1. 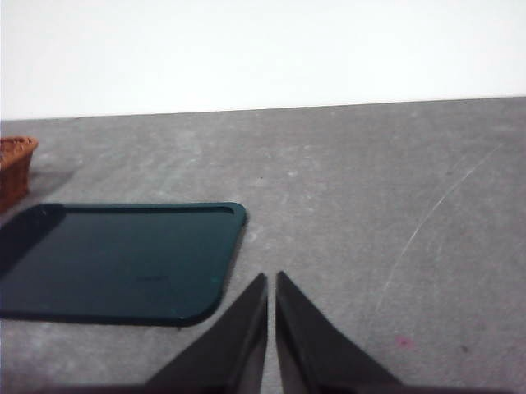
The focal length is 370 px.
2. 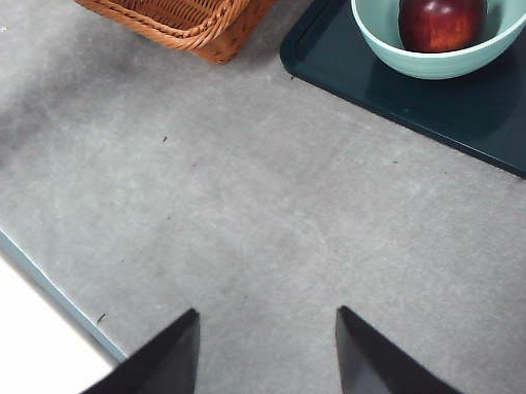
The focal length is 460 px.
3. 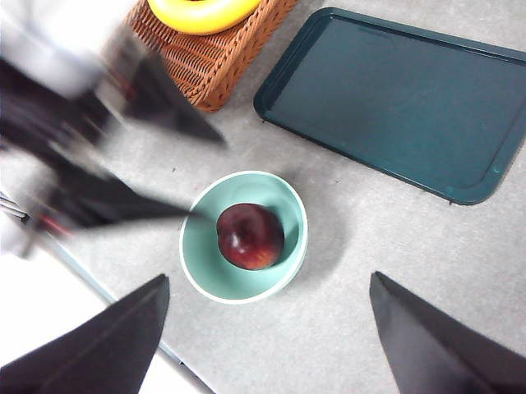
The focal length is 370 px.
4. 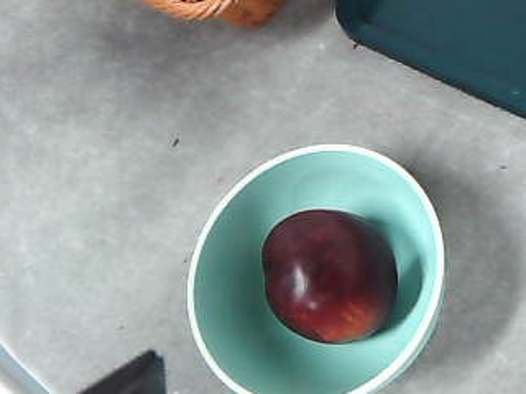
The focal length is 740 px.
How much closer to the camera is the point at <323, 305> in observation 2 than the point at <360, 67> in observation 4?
110 millimetres.
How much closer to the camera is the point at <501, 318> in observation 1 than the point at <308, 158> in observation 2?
98 millimetres.
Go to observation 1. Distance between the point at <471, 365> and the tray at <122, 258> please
292 millimetres.
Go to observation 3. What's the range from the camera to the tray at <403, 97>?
379 millimetres.
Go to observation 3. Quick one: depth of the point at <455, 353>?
76 millimetres.
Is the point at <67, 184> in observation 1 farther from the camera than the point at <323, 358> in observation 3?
Yes.
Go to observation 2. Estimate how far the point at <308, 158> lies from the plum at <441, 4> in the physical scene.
134 millimetres.
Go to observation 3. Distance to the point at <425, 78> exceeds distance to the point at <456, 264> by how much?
69 millimetres.
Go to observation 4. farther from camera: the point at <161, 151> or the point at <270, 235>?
The point at <161, 151>.
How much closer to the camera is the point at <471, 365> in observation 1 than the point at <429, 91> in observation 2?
115 millimetres.
